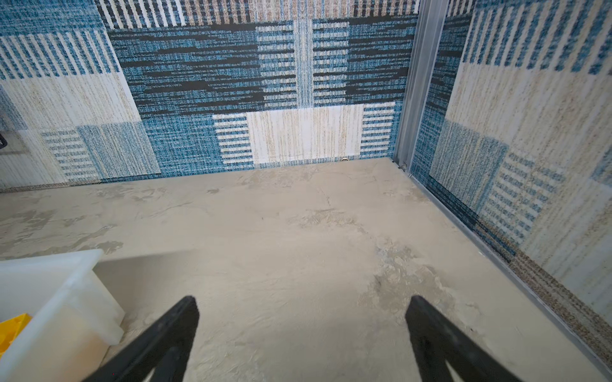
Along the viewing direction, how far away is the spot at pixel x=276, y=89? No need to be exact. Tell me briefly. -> 43 centimetres, roughly.
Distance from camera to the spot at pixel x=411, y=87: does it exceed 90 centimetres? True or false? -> false
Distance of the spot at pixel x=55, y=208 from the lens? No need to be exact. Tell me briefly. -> 38 centimetres.
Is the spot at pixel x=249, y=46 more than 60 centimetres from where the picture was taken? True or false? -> false
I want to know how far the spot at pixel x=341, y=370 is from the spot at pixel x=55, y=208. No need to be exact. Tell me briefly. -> About 52 centimetres.
